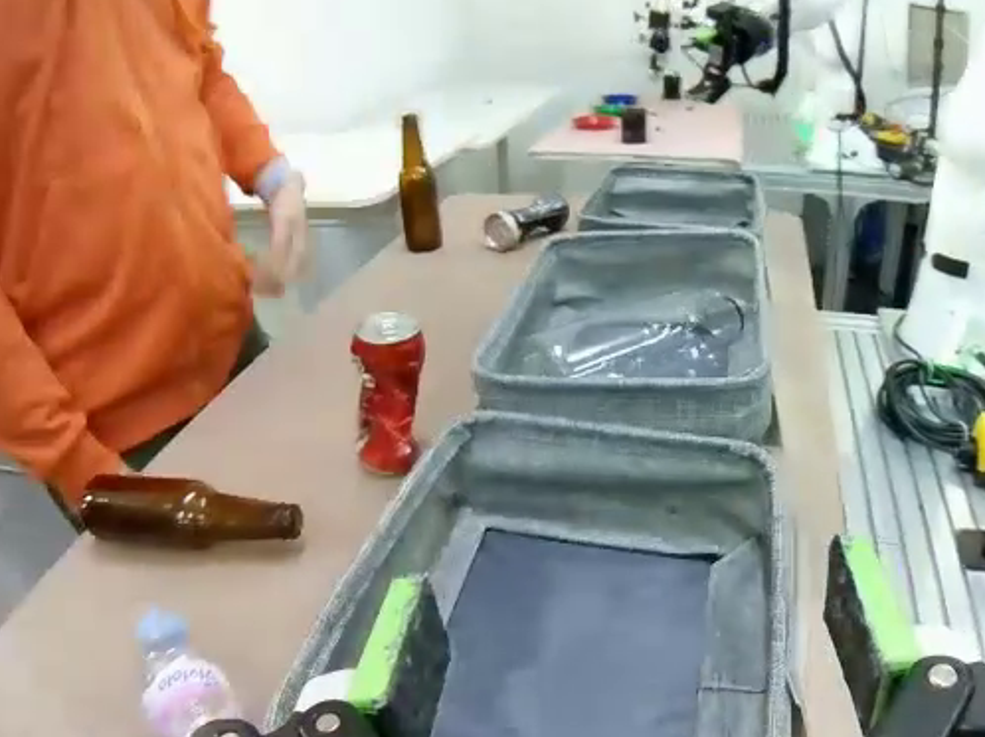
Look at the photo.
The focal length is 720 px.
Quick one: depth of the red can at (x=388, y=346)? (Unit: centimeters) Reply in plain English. Looking through the camera, the red can at (x=388, y=346) is about 50 centimeters away.
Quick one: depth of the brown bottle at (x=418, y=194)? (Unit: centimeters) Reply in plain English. Looking through the camera, the brown bottle at (x=418, y=194) is about 93 centimeters away.
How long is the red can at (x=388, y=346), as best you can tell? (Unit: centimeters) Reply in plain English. The length of the red can at (x=388, y=346) is about 13 centimeters.
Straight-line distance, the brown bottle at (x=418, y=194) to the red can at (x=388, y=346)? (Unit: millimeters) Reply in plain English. The red can at (x=388, y=346) lies at a distance from the brown bottle at (x=418, y=194) of about 502 millimeters.
